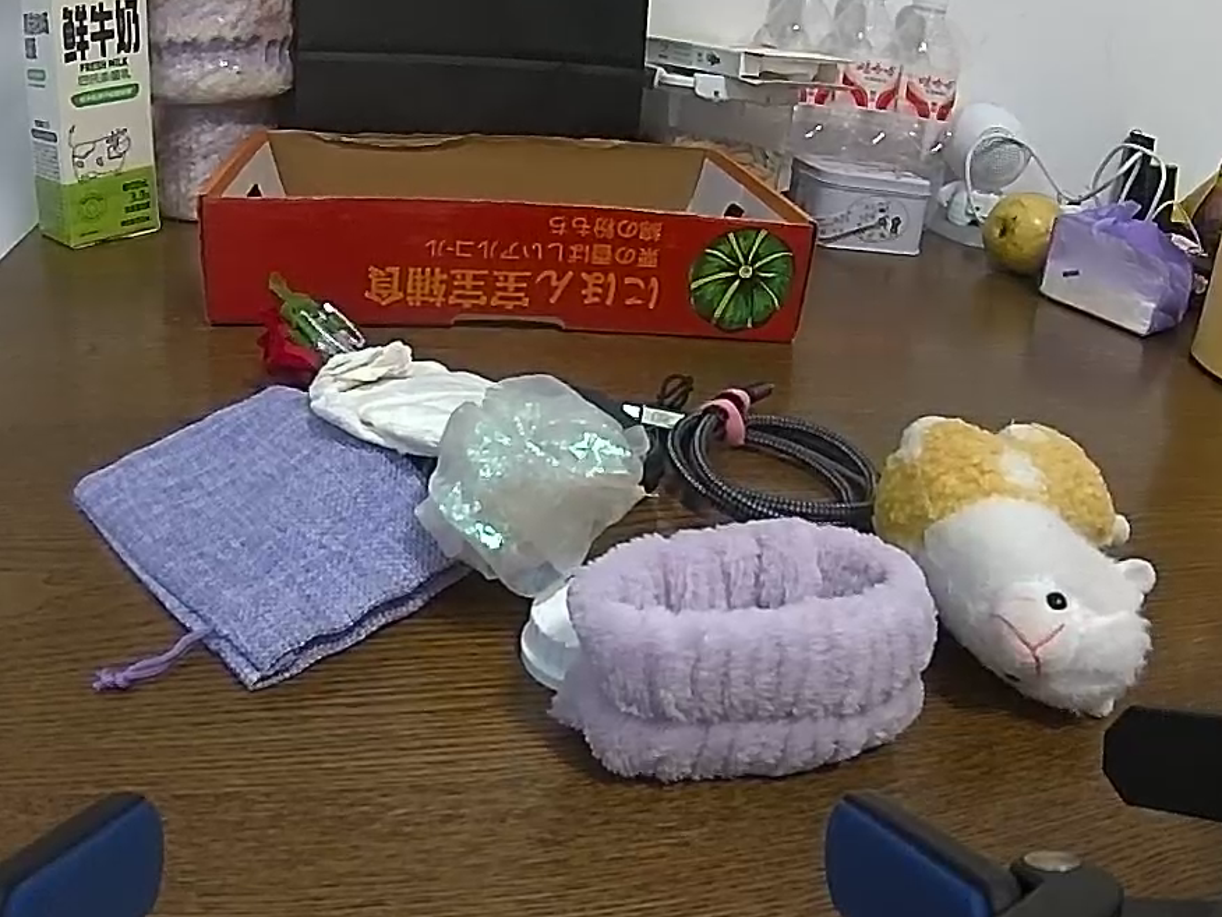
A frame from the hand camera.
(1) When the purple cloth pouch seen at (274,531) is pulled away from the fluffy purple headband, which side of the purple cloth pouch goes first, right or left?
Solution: Left.
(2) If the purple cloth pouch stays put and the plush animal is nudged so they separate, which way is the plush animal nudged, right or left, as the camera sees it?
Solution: Right.
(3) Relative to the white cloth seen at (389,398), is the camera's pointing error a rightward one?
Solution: Yes.
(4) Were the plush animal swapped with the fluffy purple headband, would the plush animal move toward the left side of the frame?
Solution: Yes.
